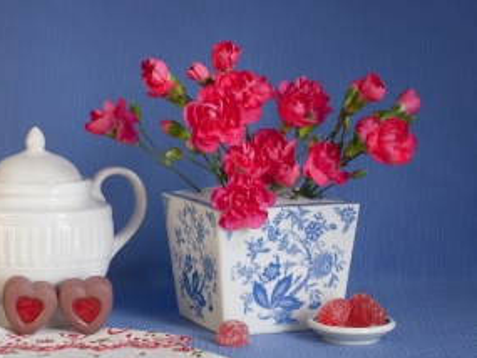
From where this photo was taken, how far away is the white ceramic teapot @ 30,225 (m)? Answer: The white ceramic teapot @ 30,225 is at a depth of 1.54m.
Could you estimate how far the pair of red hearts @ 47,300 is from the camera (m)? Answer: The estimated depth of the pair of red hearts @ 47,300 from the camera is 1.52m.
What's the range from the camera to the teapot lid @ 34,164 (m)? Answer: Along the camera's viewing axis, the teapot lid @ 34,164 is 1.57m out.
